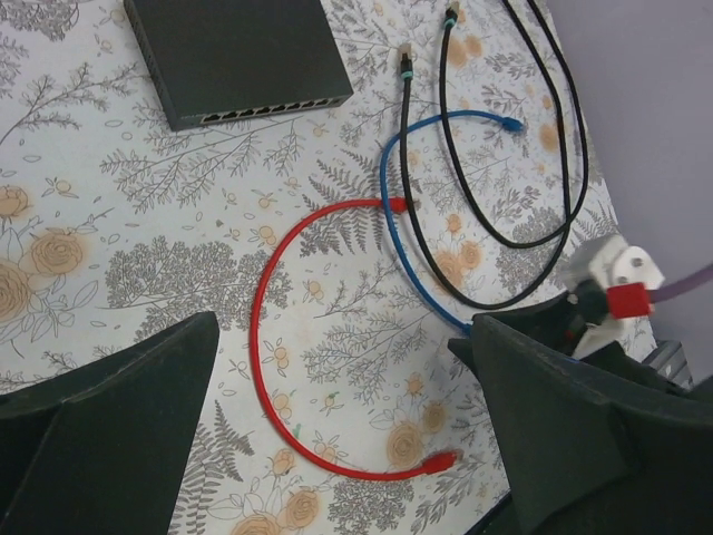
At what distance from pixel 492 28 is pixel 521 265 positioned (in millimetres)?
308

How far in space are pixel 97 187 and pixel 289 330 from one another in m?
0.168

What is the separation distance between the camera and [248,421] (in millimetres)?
319

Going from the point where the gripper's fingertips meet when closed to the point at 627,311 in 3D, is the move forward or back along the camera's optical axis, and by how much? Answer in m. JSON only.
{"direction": "forward", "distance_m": 0.094}

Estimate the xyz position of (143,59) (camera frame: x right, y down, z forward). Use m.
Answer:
(-0.150, -0.156, 0.318)

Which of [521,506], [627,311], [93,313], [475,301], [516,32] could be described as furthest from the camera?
[516,32]

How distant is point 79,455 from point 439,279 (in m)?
0.381

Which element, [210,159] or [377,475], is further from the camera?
[377,475]

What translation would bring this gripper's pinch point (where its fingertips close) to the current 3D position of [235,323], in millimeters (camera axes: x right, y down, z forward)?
(-82, 21, 176)

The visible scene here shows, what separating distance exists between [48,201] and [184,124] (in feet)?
0.337

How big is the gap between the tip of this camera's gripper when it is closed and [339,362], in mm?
224

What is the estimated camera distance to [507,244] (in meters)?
0.499

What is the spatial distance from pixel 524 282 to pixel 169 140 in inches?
15.80

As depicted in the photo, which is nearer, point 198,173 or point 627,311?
point 627,311

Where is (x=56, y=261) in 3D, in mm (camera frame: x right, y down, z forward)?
(-183, -6, 271)

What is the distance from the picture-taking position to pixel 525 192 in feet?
1.760

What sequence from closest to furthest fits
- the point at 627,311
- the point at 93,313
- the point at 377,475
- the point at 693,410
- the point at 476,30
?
1. the point at 693,410
2. the point at 627,311
3. the point at 93,313
4. the point at 377,475
5. the point at 476,30

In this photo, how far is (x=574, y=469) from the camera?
0.273 ft

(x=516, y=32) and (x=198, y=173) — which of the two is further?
(x=516, y=32)

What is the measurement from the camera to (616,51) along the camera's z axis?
0.618 metres

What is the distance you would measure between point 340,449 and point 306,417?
4.1 cm

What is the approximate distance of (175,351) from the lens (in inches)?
4.51

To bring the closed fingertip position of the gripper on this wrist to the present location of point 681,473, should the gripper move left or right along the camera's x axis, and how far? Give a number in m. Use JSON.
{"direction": "right", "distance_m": 0.045}

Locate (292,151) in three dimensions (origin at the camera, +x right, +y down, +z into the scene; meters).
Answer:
(-0.047, -0.103, 0.373)

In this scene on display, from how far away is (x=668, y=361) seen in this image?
0.665 metres

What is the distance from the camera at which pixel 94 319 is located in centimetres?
27.7

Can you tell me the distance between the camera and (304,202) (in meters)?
0.371
